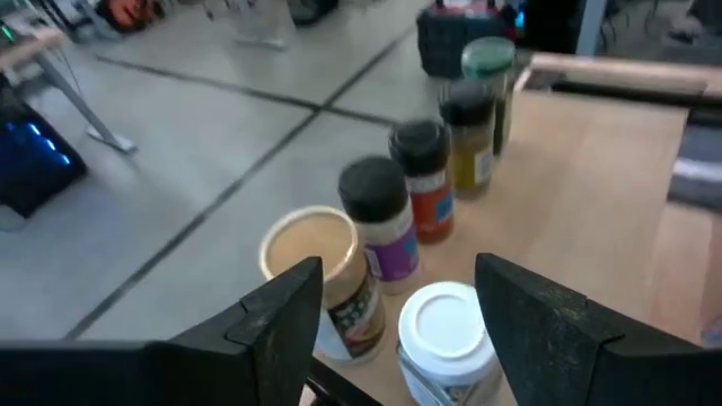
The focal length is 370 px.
In the depth comparison of the point at (490, 142) and the point at (446, 147), the closer one is the point at (446, 147).
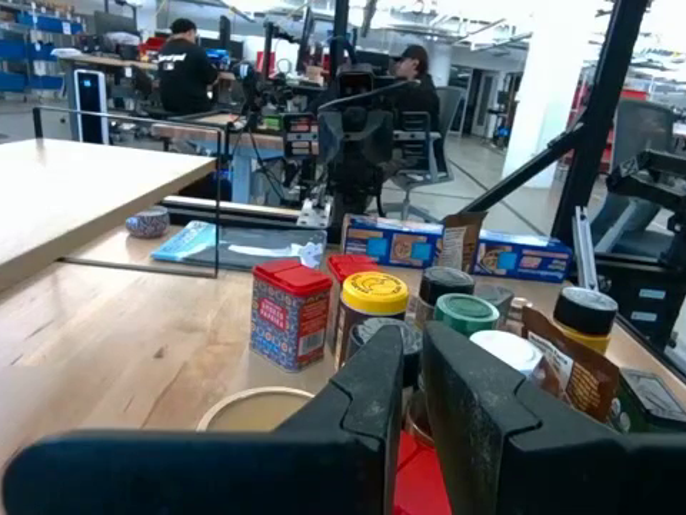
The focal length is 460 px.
In the depth comparison of the point at (659, 406) and the point at (45, 87), the closer one is the point at (659, 406).
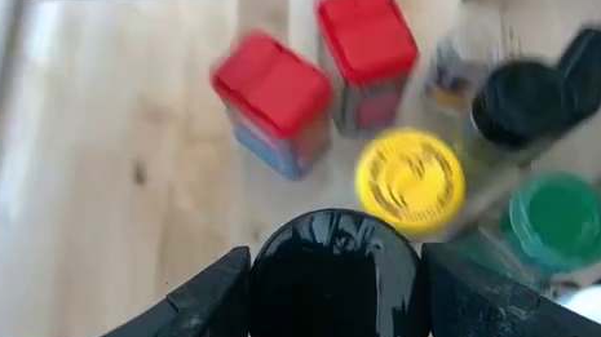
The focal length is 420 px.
In the depth comparison of the point at (521, 198) and the point at (60, 276), the closer one is the point at (521, 198).
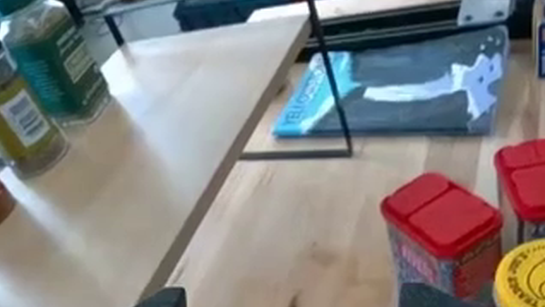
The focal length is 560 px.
In the depth comparison of the point at (110, 43) and the point at (132, 163), the closer one is the point at (132, 163).
